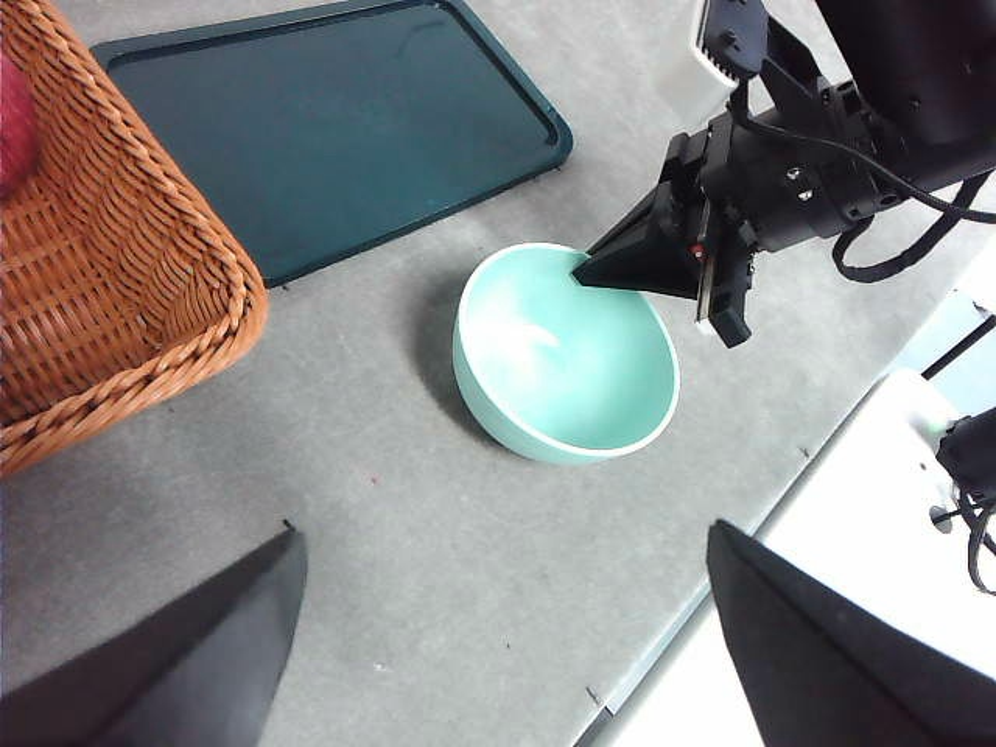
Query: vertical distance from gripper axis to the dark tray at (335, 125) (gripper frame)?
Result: Up by 6.2 centimetres.
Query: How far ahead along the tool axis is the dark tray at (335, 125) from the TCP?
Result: About 33.6 centimetres.
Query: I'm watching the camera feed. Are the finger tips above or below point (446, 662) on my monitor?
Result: Above.
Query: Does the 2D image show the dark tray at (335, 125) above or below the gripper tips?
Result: Above.
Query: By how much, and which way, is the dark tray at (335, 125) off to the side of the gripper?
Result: Left by 10.4 centimetres.
